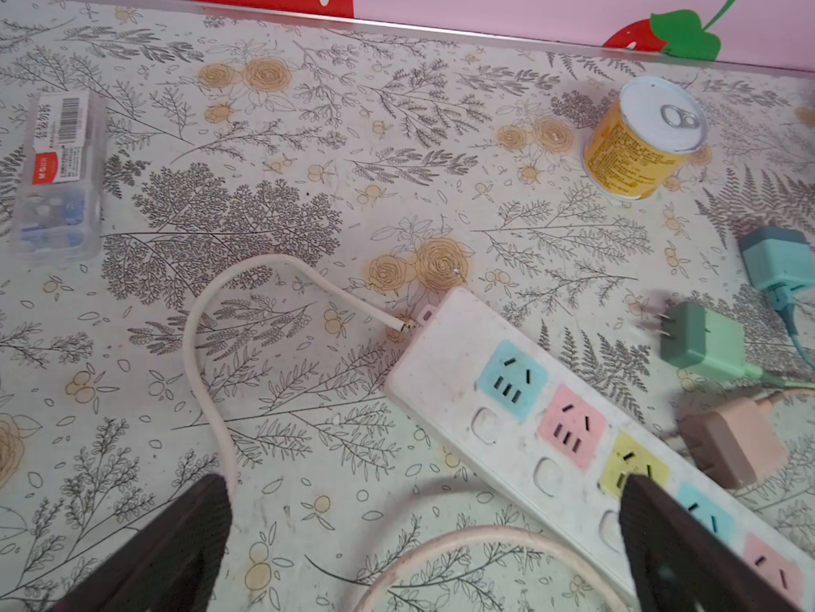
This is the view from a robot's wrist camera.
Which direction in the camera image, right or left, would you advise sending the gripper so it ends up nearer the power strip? right
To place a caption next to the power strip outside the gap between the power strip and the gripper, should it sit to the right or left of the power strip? right
